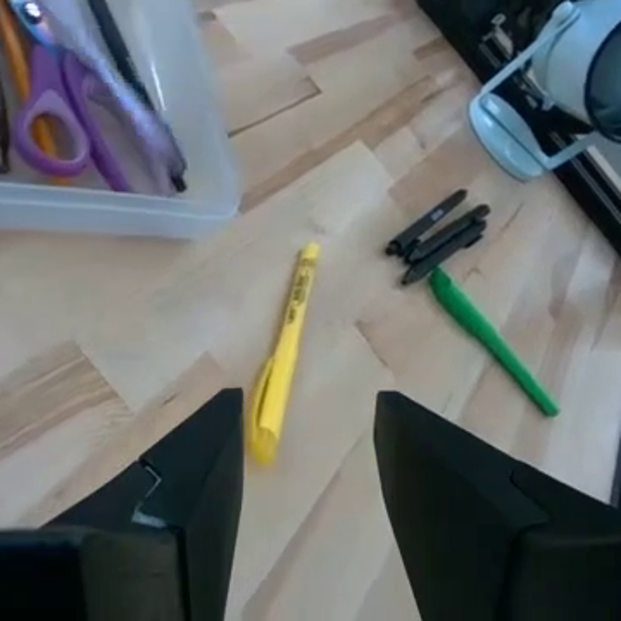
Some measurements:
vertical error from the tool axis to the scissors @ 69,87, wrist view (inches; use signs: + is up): 2.7
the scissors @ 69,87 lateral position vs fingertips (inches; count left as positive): 4.0
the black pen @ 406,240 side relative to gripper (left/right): right
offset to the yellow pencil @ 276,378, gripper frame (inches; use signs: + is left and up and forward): [0.1, -2.7, 6.0]
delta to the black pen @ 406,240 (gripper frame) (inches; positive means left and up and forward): [-3.6, -1.1, 11.4]
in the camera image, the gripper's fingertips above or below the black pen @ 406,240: below
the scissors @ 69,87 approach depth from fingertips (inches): 7.6
